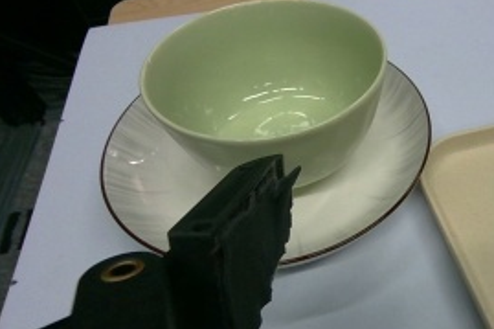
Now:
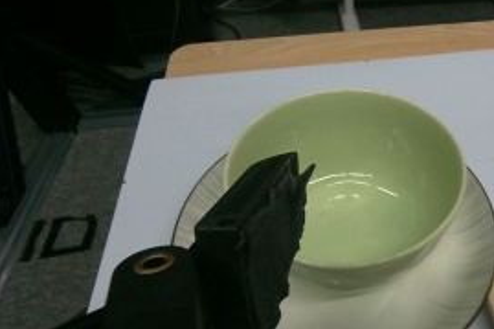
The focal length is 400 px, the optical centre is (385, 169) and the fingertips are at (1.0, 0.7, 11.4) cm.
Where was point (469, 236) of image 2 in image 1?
[405, 137]
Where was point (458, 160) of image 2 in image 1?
[380, 53]
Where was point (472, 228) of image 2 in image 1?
[408, 129]
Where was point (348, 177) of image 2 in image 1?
[281, 93]
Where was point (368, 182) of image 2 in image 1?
[304, 95]
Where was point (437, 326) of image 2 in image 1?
[368, 213]
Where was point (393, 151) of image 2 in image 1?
[324, 59]
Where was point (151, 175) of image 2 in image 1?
[89, 112]
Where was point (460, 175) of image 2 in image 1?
[380, 63]
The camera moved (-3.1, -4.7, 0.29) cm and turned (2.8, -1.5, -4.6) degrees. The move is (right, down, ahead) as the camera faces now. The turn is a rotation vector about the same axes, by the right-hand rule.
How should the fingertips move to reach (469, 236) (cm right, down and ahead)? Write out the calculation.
Same point in image 1: (405, 137)
Lens distortion: small
Without the rotation = (405, 137) rotated by (-2.8, 1.5, 4.6) degrees = (417, 159)
Disparity in y = 159 − 236 = -77 px
Pixels from centre = 159 − 169 = -10 px
Depth = (focal length × move down − pixels from centre × move ahead) / disparity = (400 × (-4.7) − (-10) × 0.29) / (-77) = (-1880 − (-2.9)) / (-77) = -1877.1 / (-77) = 24.4 cm
Right of the camera = (x − centre x) × depth / focal length = (469 − 385) × 24.4 / 400 = 5.1 cm
Down from the camera = (y − centre y) × depth / focal length = (236 − 169) × 24.4 / 400 = 4.1 cm
From the fingertips = (right, down, depth) − fingertips = (5.1, 4.1, 24.4) − (1.0, 0.7, 11.4) = (4.1, 3.4, 13.0) cm
Would the fingertips close on that exact spot? no
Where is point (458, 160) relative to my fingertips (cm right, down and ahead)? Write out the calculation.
Same point in image 1: (380, 53)
Lens distortion: small
Without the rotation = (380, 53) rotated by (-2.8, 1.5, 4.6) degrees = (399, 74)
Disparity in y = 74 − 160 = -86 px
Pixels from centre = 74 − 169 = -95 px
Depth = (focal length × move down − pixels from centre × move ahead) / disparity = (400 × (-4.7) − (-95) × 0.29) / (-86) = (-1880 − (-27.55)) / (-86) = -1852.45 / (-86) = 21.5 cm
Right of the camera = (x − centre x) × depth / focal length = (458 − 385) × 21.5 / 400 = 3.9 cm
Down from the camera = (y − centre y) × depth / focal length = (160 − 169) × 21.5 / 400 = -0.5 cm
From the fingertips = (right, down, depth) − fingertips = (3.9, -0.5, 21.5) − (1.0, 0.7, 11.4) = (2.9, -1.2, 10.1) cm
Would the fingertips close on that exact spot? no
